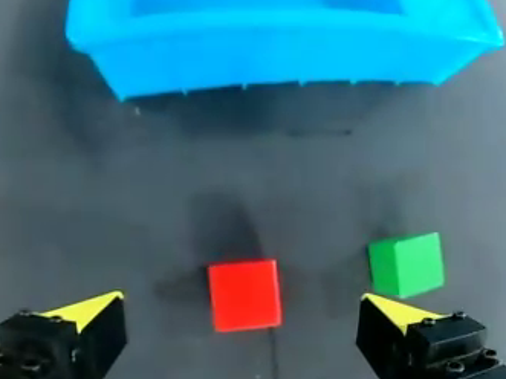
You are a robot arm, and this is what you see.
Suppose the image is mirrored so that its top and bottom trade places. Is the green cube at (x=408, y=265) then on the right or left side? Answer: Right.
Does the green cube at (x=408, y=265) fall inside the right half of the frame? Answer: Yes.
